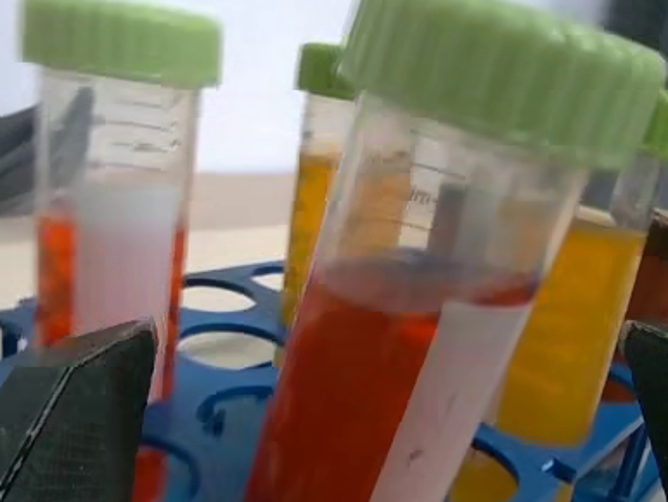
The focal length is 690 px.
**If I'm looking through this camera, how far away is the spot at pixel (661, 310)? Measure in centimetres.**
about 20.4 centimetres

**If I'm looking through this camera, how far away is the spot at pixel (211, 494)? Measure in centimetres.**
about 10.8 centimetres

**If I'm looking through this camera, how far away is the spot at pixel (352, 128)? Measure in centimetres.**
about 8.2 centimetres

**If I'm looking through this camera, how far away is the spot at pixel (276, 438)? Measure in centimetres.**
about 9.1 centimetres

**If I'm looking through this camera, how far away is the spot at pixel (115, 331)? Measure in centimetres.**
about 9.4 centimetres

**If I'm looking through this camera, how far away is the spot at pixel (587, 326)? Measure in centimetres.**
about 14.7 centimetres

